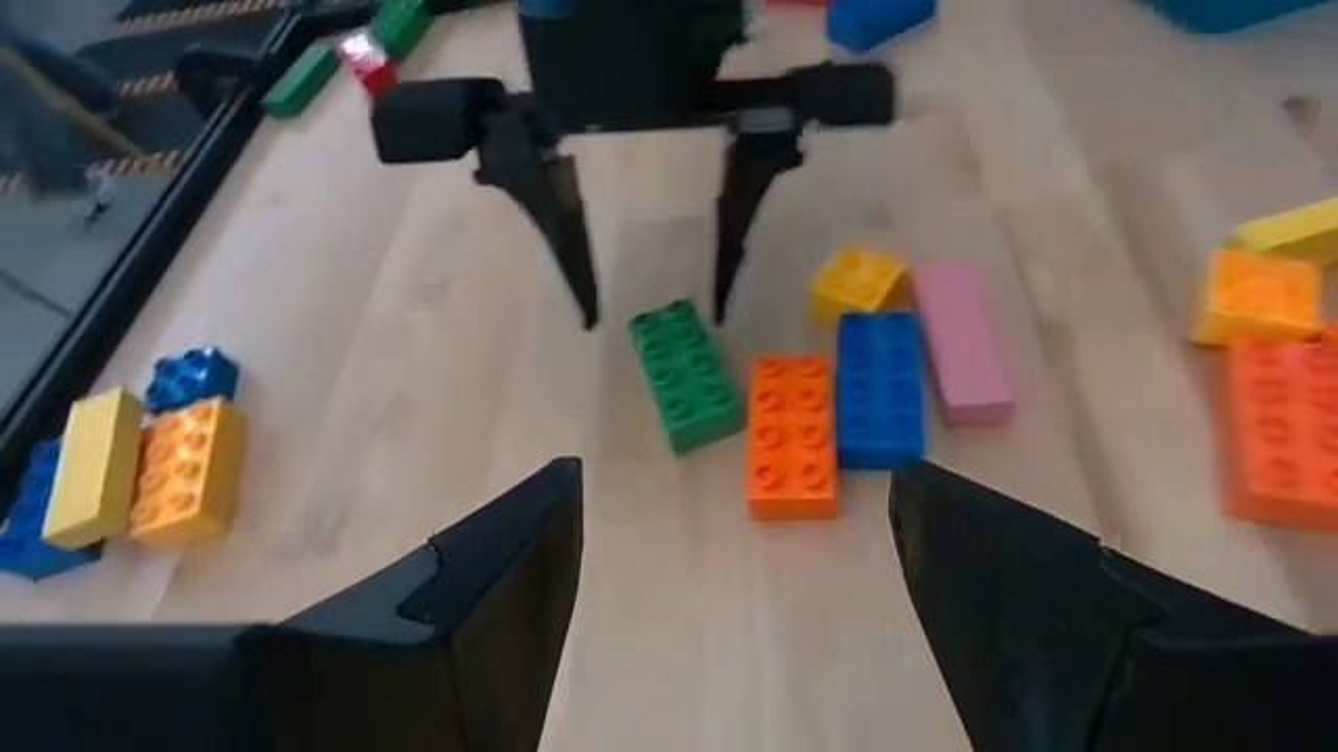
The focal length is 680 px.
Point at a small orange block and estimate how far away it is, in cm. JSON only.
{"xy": [791, 448], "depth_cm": 25.2}
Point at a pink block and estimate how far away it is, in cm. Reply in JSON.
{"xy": [973, 389], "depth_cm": 25.7}
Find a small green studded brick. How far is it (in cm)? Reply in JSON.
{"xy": [695, 393], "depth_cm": 27.4}
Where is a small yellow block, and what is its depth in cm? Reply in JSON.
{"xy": [99, 441], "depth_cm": 29.7}
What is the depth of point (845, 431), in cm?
25.1
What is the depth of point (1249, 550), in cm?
22.0
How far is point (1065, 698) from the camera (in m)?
0.065
